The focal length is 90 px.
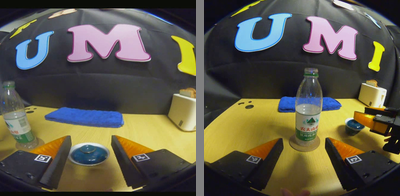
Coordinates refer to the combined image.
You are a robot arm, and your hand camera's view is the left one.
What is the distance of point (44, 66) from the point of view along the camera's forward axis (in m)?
0.410

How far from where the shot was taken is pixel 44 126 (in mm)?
314

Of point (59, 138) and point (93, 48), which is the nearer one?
point (59, 138)

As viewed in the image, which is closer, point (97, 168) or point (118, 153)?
point (118, 153)

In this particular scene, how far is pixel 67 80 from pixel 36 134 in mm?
318

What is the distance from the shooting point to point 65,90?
1.501 feet

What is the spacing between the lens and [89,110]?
0.459 meters

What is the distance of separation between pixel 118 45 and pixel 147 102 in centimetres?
34.1

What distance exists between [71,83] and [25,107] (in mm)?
475

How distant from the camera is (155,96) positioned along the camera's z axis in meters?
0.389

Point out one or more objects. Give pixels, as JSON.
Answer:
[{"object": "white toaster", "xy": [188, 112]}, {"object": "bottle", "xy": [16, 118]}]

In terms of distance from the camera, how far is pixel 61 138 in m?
0.125

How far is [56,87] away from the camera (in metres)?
0.457

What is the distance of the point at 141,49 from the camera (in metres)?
0.312

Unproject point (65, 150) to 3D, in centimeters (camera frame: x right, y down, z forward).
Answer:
(-4.3, 7.9, 9.6)

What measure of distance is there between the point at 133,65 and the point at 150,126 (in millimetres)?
304

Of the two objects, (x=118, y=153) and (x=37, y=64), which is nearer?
(x=118, y=153)

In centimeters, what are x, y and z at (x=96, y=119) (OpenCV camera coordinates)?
(-0.7, 10.0, 36.0)
